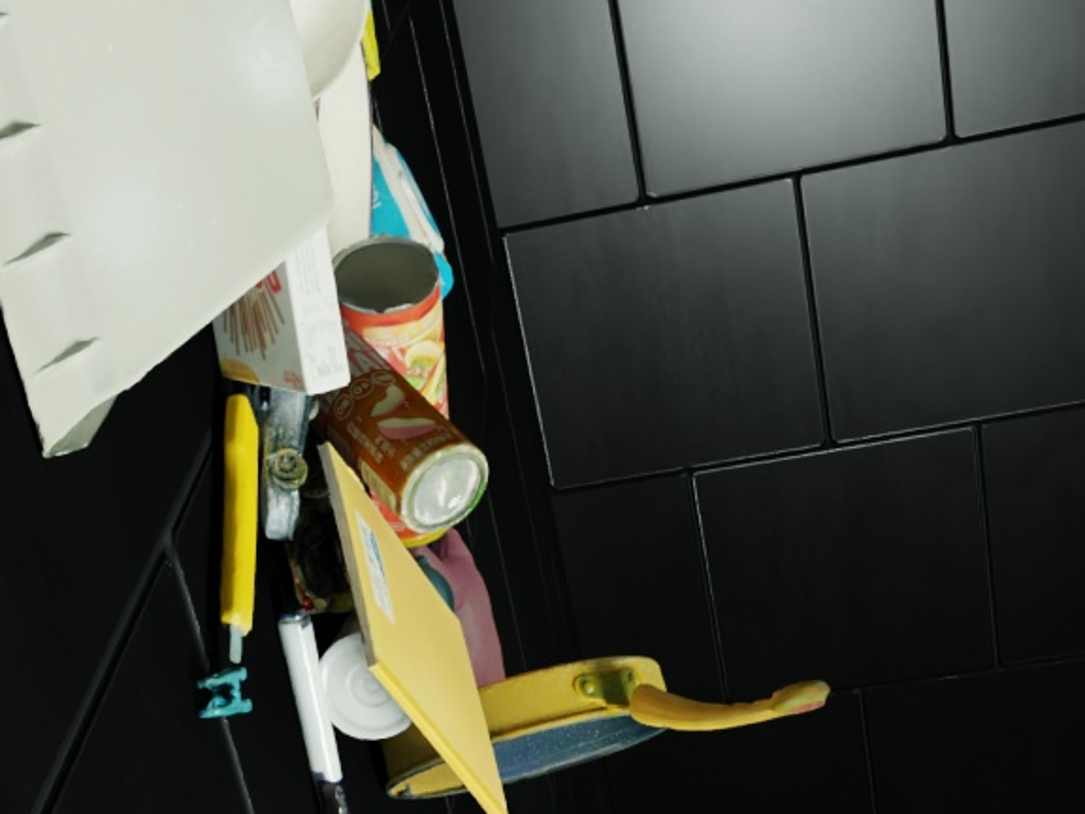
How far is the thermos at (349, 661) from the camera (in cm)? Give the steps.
Edge pixels: (422, 556), (363, 740)
Actual size parallel to the image plane ~ 12.1 cm
Size in the image = sqrt((422 - 363)**2 + (740 - 556)**2) = 193 px
Focal length ~ 1730 px
Depth = focal length * actual size / size in the image = 1730 * 12.1 / 193 = 108.5 cm
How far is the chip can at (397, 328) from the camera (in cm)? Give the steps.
Edge pixels: (418, 241), (422, 396)
Actual size parallel to the image plane ~ 10.0 cm
Size in the image = sqrt((422 - 418)**2 + (396 - 241)**2) = 155 px
Depth = focal length * actual size / size in the image = 1730 * 10.0 / 155 = 111.6 cm
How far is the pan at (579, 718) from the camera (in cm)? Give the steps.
Edge pixels: (386, 791), (828, 684)
Actual size parallel to the image plane ~ 27.9 cm
Size in the image = sqrt((828 - 386)**2 + (791 - 684)**2) = 455 px
Depth = focal length * actual size / size in the image = 1730 * 27.9 / 455 = 106.1 cm
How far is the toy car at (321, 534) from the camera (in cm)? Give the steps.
Edge pixels: (311, 453), (339, 615)
Actual size parallel to the image plane ~ 9.4 cm
Size in the image = sqrt((339 - 311)**2 + (615 - 453)**2) = 164 px
Depth = focal length * actual size / size in the image = 1730 * 9.4 / 164 = 99.2 cm
